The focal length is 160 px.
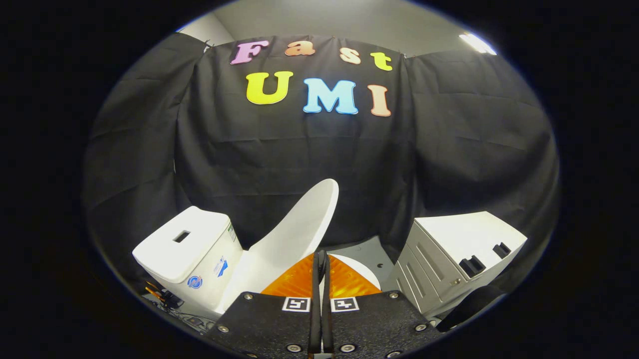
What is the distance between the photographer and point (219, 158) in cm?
90.7

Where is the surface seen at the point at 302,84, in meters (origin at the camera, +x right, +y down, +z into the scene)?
(-0.145, -0.795, 0.898)

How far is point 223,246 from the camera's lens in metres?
0.366

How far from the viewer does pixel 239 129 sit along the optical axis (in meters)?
0.890

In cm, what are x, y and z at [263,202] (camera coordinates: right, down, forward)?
(-40.4, 12.3, 103.3)

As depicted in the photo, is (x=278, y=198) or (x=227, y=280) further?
(x=278, y=198)

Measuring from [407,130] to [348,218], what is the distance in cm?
88.4

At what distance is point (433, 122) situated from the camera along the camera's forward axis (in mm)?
839

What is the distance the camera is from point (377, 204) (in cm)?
121.4

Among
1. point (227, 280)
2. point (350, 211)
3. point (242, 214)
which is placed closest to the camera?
point (227, 280)

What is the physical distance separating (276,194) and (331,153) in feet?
1.542

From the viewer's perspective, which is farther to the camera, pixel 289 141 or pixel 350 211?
pixel 350 211

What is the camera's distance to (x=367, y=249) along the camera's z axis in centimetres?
120.5

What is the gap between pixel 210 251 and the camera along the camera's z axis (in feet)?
0.992

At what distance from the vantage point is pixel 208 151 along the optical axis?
87.9 cm

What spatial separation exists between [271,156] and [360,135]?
60.4cm

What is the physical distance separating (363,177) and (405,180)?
1.162ft

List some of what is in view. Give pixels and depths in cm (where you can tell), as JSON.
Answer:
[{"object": "white cabinet", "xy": [459, 252]}, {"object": "toilet tank", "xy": [192, 250], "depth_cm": 26.3}, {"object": "toilet lid", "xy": [299, 227]}, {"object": "black cloth wall", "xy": [279, 154], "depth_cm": 97.7}, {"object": "white toilet seat", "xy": [360, 267]}]
